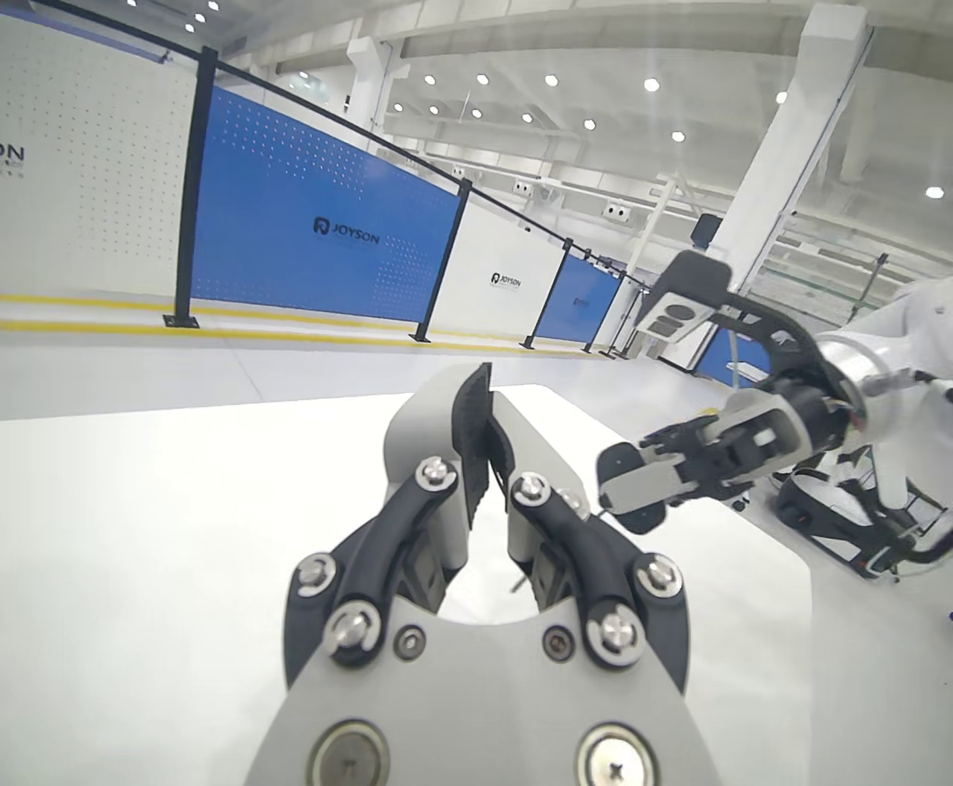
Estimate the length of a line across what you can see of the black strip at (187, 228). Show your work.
Real size ≈ 110.8 cm
Edge pixels: (180, 327), (200, 56)
Size in the image = √((200 - 180)² + (327 - 56)²) = 272 px
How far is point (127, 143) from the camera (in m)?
1.220
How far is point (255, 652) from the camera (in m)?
0.200
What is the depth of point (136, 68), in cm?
113.2
